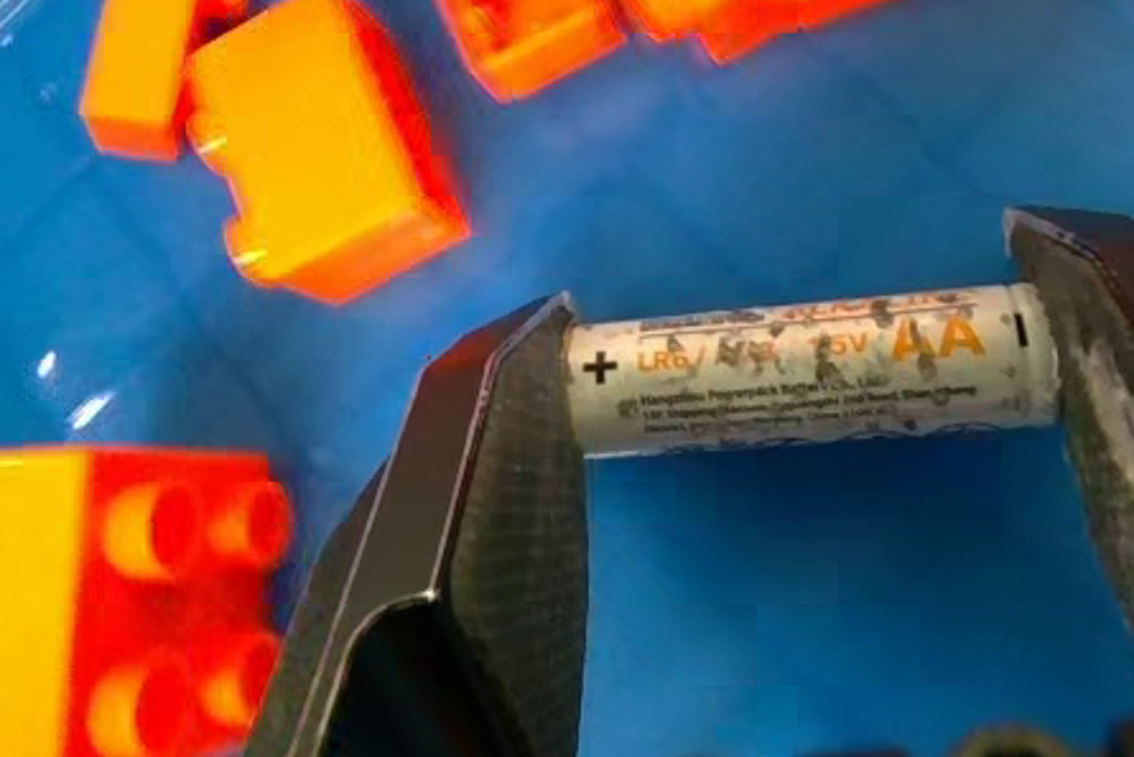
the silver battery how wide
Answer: 0.5 inches
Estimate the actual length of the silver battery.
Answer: 1.8 inches
